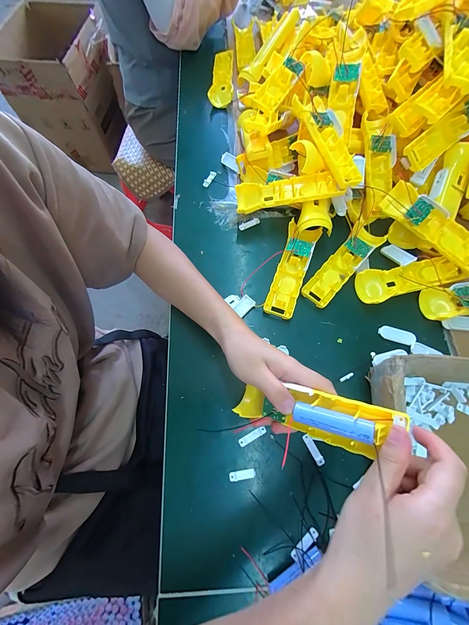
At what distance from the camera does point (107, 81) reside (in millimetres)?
1175

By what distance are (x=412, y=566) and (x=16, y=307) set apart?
327 millimetres

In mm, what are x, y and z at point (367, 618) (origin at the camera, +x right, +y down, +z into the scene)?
(82, 189, 162)

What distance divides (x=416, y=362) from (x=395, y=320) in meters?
0.101

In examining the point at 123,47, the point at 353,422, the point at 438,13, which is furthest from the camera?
the point at 123,47

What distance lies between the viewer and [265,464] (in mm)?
321

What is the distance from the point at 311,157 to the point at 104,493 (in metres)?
0.563

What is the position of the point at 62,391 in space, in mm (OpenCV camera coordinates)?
(-181, 84, 276)

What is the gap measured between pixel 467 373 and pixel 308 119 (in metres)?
0.407

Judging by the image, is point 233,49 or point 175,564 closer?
point 175,564

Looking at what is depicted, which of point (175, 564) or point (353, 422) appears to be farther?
point (175, 564)

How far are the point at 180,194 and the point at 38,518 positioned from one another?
47.4 cm

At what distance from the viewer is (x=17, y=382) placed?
0.742 ft

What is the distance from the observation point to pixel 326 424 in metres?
0.224

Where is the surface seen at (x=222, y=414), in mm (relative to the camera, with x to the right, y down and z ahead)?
(-15, 132, 340)

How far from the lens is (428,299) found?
37.8 centimetres

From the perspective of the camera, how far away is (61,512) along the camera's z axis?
328mm

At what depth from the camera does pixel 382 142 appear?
0.410 meters

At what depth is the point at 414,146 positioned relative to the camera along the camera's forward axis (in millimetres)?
382

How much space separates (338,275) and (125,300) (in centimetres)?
101.3

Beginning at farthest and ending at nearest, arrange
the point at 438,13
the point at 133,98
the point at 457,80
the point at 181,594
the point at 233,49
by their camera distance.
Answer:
the point at 133,98 → the point at 233,49 → the point at 438,13 → the point at 457,80 → the point at 181,594

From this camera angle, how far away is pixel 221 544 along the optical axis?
292 mm
